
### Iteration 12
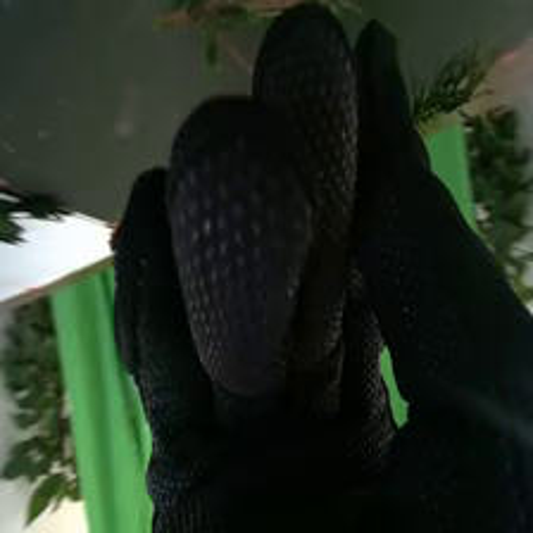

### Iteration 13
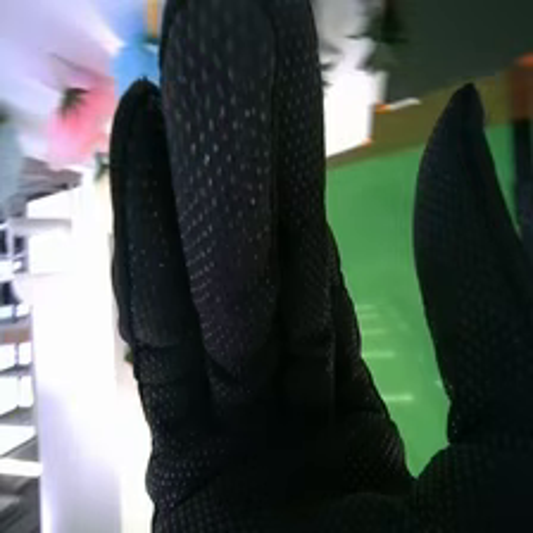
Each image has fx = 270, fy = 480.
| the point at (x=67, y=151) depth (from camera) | 0.5 feet |
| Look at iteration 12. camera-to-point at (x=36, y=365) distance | 8.1 feet |
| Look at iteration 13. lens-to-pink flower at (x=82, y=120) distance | 0.5 feet |
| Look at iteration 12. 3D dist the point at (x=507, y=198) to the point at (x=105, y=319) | 10.1 feet |
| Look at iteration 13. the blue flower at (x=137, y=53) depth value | 0.5 feet |
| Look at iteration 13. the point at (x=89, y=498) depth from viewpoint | 9.0 feet |
